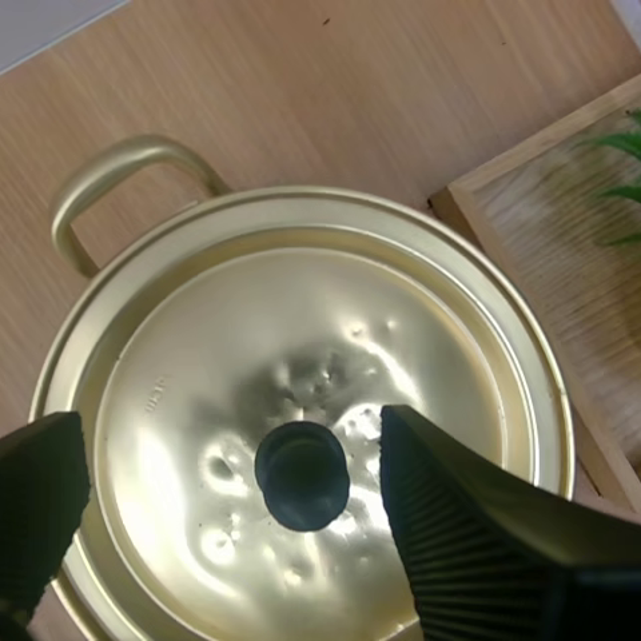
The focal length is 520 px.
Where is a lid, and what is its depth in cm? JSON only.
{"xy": [302, 306], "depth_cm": 16.6}
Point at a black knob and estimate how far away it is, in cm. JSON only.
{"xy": [299, 466], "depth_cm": 13.6}
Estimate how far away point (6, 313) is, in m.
0.233
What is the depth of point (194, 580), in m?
0.164
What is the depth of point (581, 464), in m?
0.242
